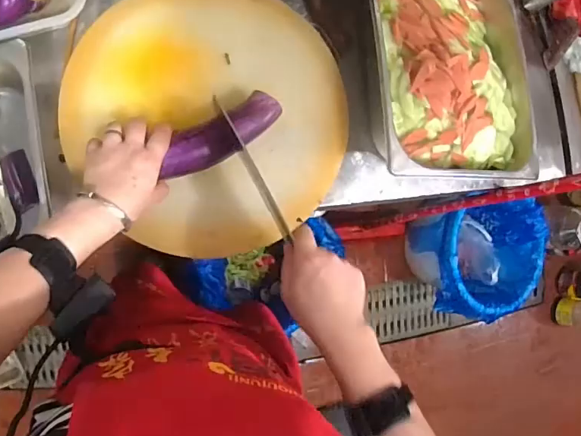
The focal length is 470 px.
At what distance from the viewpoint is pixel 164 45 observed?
55.0cm

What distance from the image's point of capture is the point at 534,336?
1.71 meters

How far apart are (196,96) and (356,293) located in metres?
0.31

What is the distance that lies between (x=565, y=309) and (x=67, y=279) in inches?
73.31

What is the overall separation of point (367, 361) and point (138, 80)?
1.375ft

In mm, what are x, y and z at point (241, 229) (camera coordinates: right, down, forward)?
(-60, 14, 562)

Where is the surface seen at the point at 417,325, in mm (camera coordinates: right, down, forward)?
(462, 371, 1592)

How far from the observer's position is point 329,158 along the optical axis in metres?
0.60

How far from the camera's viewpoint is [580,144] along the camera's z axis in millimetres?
760

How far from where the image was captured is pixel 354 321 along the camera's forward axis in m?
0.42

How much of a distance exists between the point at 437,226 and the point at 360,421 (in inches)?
38.09

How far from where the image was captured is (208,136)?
52.3 centimetres

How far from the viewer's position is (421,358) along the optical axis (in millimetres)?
1626

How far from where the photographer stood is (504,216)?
134.0cm

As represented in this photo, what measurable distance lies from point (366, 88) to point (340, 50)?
6.4 centimetres

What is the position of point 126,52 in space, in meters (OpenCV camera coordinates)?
(-0.199, -0.212, 0.537)

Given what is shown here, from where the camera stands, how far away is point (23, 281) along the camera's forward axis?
0.34 meters
